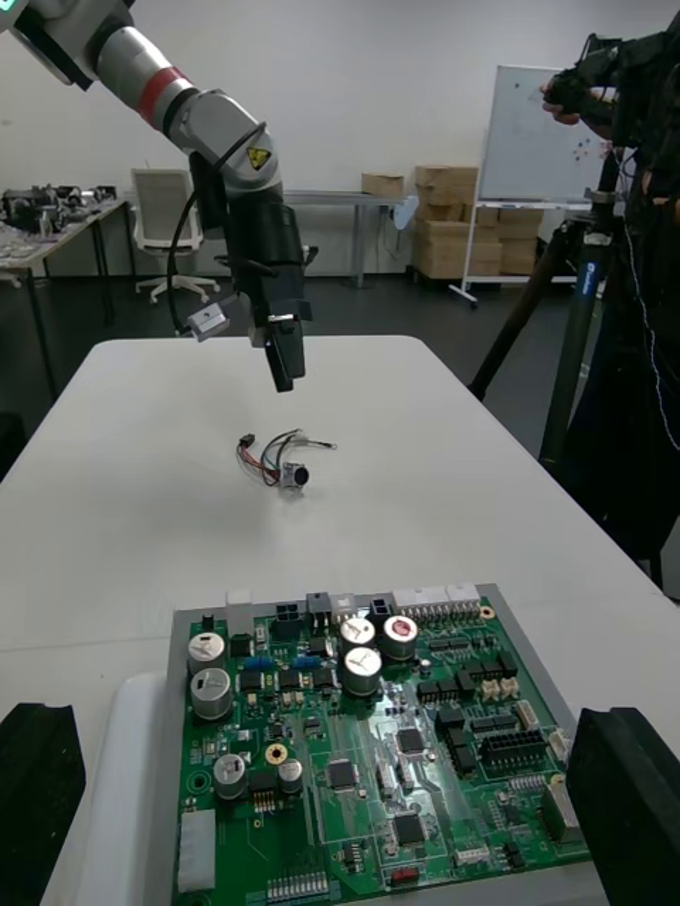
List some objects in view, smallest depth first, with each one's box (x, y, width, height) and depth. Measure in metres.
white plastic part: [177, 810, 38, 83]; 0.204 m
white plastic part: [455, 845, 35, 21]; 0.205 m
green circuit board: [173, 600, 416, 306]; 0.236 m
white plastic part: [225, 590, 29, 46]; 0.290 m
white plastic part: [394, 586, 55, 24]; 0.316 m
white plastic part: [446, 582, 34, 21]; 0.317 m
small motor with wires: [237, 429, 100, 61]; 0.748 m
black tripod: [469, 151, 150, 325]; 1.009 m
white office chair: [132, 170, 88, 134]; 4.136 m
whiteboard: [479, 67, 126, 135]; 4.262 m
cardboard box: [463, 204, 36, 22]; 4.784 m
cardboard box: [415, 166, 64, 22]; 4.791 m
cardboard box: [416, 221, 83, 24]; 4.794 m
cardboard box: [499, 208, 46, 21]; 4.810 m
cardboard box: [361, 173, 44, 25]; 4.826 m
cardboard box: [416, 184, 59, 21]; 4.870 m
cardboard box: [497, 221, 43, 21]; 4.886 m
cardboard box: [412, 239, 90, 40]; 4.919 m
cardboard box: [415, 201, 48, 21]; 4.965 m
cardboard box: [502, 239, 35, 37]; 5.000 m

